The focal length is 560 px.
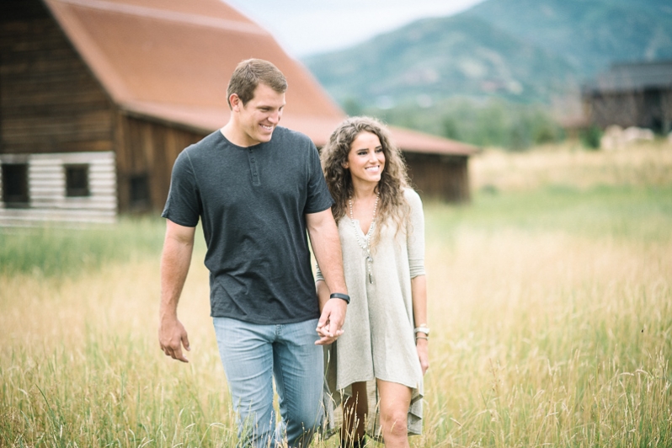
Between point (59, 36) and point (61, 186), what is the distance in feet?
13.5

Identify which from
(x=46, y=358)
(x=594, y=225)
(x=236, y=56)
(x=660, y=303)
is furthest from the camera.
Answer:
(x=236, y=56)

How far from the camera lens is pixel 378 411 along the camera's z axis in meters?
3.12

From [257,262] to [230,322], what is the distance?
1.05 feet

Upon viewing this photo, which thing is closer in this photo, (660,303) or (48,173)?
(660,303)

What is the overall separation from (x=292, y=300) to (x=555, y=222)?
12552 mm

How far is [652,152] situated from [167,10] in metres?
21.6

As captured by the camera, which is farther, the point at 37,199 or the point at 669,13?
the point at 669,13

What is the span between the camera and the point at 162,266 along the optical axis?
289 centimetres

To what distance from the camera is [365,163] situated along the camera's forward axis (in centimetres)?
304

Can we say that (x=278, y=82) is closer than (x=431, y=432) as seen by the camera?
Yes

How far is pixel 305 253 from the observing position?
2900 mm

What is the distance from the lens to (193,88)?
1711 cm

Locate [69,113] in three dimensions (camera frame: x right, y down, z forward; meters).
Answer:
(-7.35, -3.05, 15.52)

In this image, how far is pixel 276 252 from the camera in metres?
2.78

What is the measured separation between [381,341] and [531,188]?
2507 cm

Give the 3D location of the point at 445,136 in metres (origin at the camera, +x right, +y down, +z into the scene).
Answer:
(11.20, -8.88, 57.38)

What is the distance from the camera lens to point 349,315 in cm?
295

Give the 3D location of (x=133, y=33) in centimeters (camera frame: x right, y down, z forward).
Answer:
(-619, -583, 1720)

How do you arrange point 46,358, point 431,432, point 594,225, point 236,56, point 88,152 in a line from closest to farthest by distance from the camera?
point 431,432
point 46,358
point 594,225
point 88,152
point 236,56

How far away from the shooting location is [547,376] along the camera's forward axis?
14.4 ft

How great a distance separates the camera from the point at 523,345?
498cm

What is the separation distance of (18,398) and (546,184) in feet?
83.1
